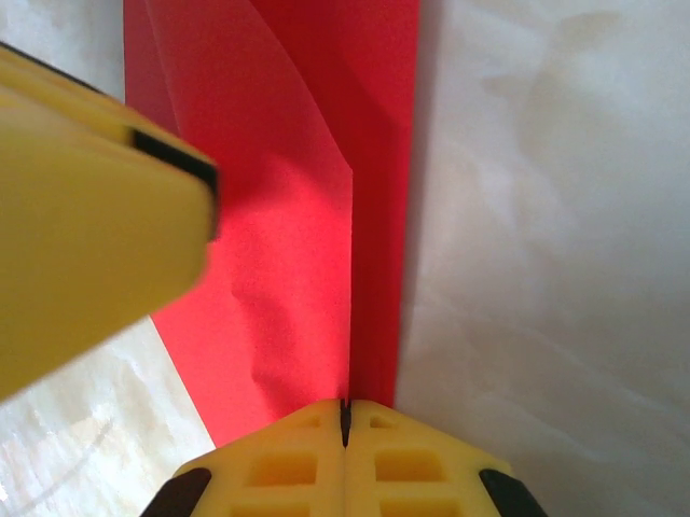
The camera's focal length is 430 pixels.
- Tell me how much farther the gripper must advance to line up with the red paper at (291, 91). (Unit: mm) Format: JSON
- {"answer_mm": 29}
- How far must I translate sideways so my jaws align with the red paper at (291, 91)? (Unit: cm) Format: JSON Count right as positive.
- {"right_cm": -1.2}
